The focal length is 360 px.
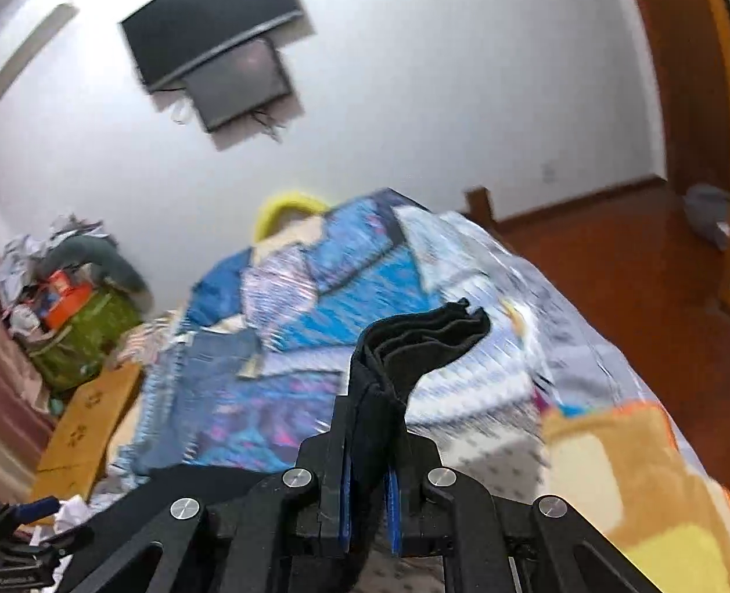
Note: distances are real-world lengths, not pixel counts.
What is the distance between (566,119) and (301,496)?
6.570 ft

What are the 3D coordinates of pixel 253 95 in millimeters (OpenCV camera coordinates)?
(-449, -829, 1250)

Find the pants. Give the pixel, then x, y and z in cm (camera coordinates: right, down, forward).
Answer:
(420, 337), at (2.0, 1.5, 12.7)

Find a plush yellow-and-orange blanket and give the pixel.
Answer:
[664, 517]

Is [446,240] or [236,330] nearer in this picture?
[446,240]

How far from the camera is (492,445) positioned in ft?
1.079

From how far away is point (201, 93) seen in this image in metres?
1.208

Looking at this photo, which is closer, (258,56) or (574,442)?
(574,442)

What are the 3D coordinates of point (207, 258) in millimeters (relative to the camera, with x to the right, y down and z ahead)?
(-782, -199, 1654)

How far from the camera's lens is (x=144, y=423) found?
597 mm

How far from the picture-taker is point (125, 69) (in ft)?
3.677

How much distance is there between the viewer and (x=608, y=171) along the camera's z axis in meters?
1.633

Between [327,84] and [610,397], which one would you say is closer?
[610,397]

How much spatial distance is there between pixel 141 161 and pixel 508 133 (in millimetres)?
1744

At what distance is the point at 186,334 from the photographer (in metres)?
0.785

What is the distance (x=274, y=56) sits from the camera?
46.42 inches

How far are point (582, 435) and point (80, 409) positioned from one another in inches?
45.55

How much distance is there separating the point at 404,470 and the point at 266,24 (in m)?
1.581

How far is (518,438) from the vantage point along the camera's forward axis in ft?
1.046
